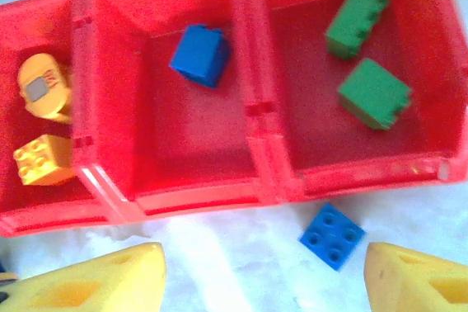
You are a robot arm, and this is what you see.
The depth of the loose blue lego at (331, 235) is 21.0 cm.
The loose blue lego at (331, 235) is roughly 3.2 cm across.
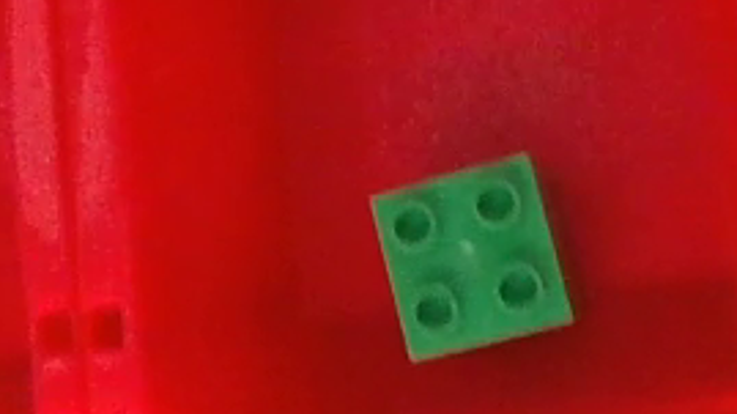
The depth of the small square green lego at (472, 259) is 20.0 cm.
The small square green lego at (472, 259) is roughly 3.1 cm across.
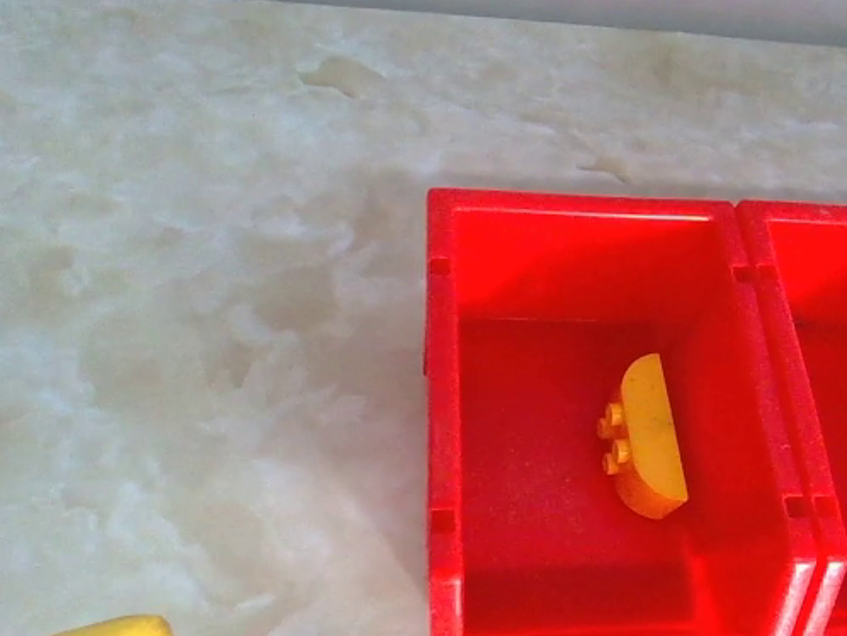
The depth of the yellow-orange curved lego at (648, 436) is 26.7 cm.
The yellow-orange curved lego at (648, 436) is roughly 2.6 cm across.
